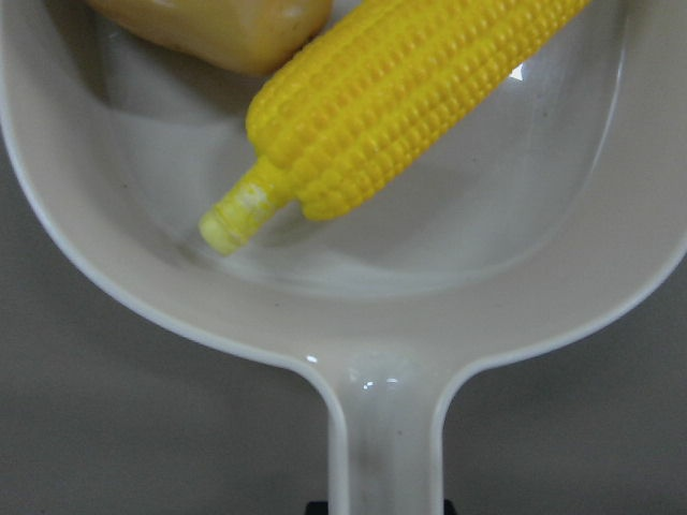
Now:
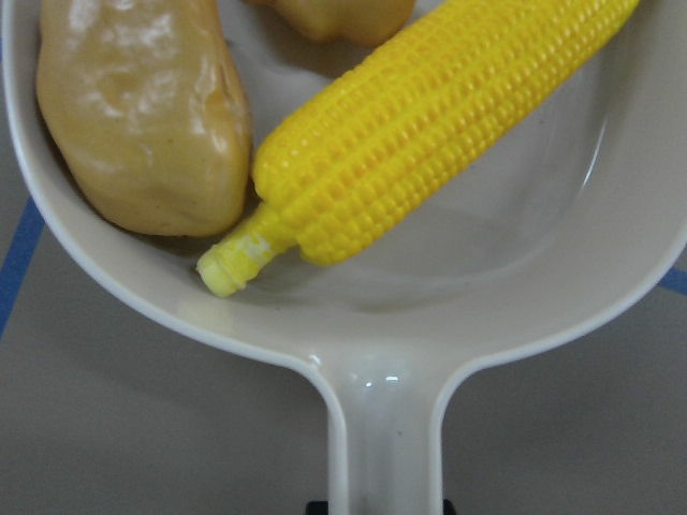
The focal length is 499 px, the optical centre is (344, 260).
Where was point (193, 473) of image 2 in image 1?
[150, 422]
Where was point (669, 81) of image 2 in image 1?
out of view
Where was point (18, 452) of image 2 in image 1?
out of view
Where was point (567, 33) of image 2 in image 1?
out of view
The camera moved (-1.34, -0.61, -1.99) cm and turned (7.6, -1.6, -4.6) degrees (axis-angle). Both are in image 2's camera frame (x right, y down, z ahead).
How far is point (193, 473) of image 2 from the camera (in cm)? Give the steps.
Same point in image 1: (150, 422)
Lens distortion: small
Without the rotation = (150, 422) rotated by (-7.6, 1.6, 4.6) degrees = (141, 480)
Disparity in x = 141 - 193 = -52 px
Pixels from centre = 141 - 344 = -203 px
Depth = (focal length * move right - pixels from centre * move ahead) / disparity = (499 * (-1.34) - (-203) * (-1.99)) / (-52) = (-668.66 - 403.97) / (-52) = -1072.63 / (-52) = 20.6 cm
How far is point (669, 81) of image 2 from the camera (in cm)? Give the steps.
Same point in image 1: out of view, so can't triangulate
Estimated depth ≈ 17.8 cm
